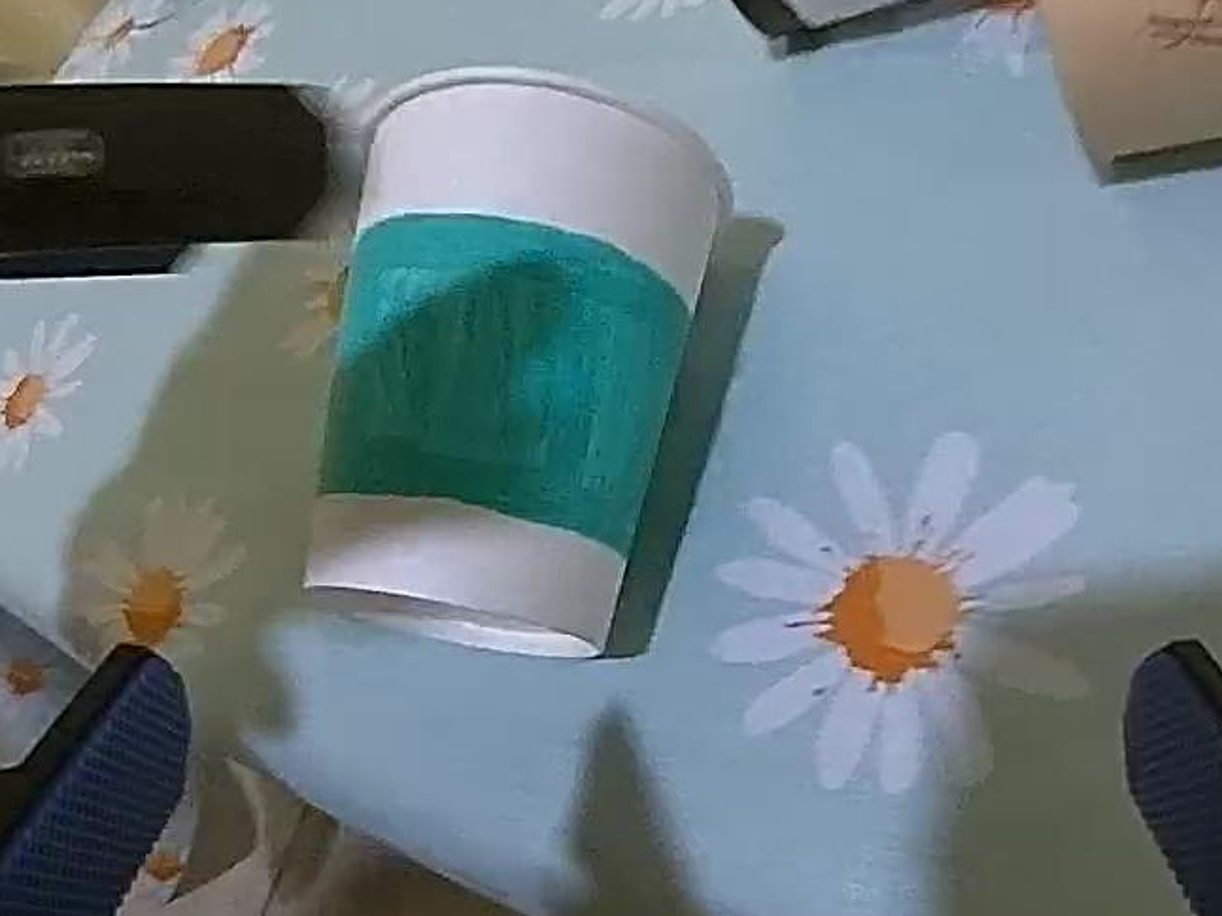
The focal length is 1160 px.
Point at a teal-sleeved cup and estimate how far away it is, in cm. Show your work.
Location: (541, 223)
Edge pixels: (345, 315), (669, 403)
Size in pixels = √((669 − 345)² + (403 − 315)²) = 336 px
Actual size ≈ 5.8 cm
Depth = focal length × actual size ÷ size in pixels = 1160 × 5.8 ÷ 336 = 20.0 cm
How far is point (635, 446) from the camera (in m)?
0.199
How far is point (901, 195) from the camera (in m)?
0.241
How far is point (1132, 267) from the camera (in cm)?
20.7
